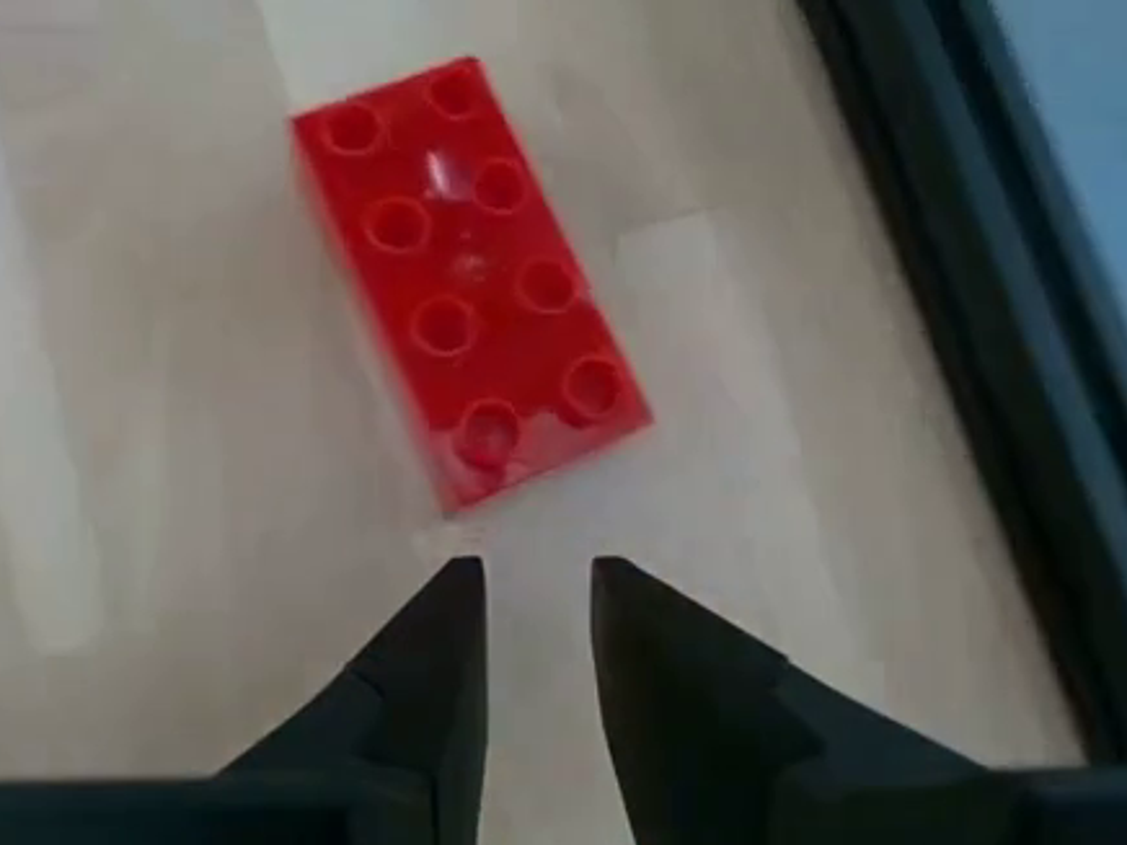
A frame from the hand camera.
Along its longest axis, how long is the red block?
Around 6.4 cm.
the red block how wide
Around 3.1 cm.
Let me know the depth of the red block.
Around 12.5 cm.
